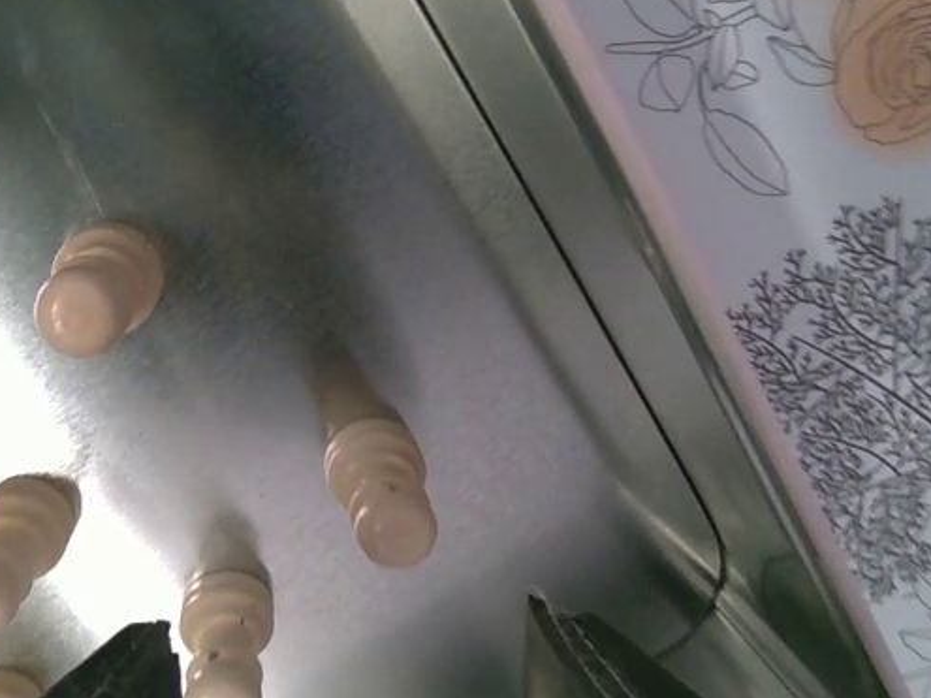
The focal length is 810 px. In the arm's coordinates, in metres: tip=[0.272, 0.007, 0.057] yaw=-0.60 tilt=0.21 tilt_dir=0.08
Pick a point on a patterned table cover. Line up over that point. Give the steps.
Patterned table cover: at (862, 78)
Where the gripper would land: (332, 507)
Gap right in the image: about 0.090 m
Gap up in the image: about 0.067 m
Image right, in the arm's axes = (cos(yaw), sin(yaw)) = (cos(-0.60), sin(-0.60)) = (0.825, -0.565)
Image up, in the arm's axes = (-sin(yaw), cos(yaw)) = (0.565, 0.825)
Move = gap right * image right + gap up * image up = 0.090 * (0.825, -0.565) + 0.067 * (0.565, 0.825) = (0.112, 0.004) m
New position = tip + move = (0.272, 0.007) + (0.112, 0.004) = (0.384, 0.011) m
Length of the move = sqrt(0.112^2 + 0.004^2) = 0.112 m
Lined up already (within 0.02 m)? 0.112 >= 0.02, so no
